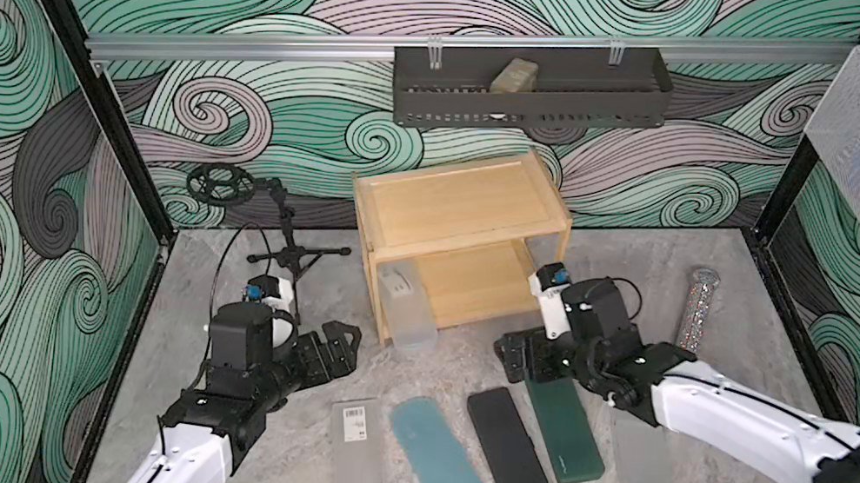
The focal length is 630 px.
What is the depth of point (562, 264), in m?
0.808
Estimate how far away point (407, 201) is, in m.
0.987
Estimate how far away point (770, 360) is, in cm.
104.0
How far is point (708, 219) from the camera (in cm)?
126.4
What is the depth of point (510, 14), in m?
0.954
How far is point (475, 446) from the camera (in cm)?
94.6
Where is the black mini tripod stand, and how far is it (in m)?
(216, 183), 0.957 m
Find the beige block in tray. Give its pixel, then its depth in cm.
(517, 76), 92.8 cm
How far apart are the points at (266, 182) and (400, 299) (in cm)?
29.5
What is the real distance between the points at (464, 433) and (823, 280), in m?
0.687
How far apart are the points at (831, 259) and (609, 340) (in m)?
0.634
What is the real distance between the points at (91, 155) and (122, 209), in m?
0.126
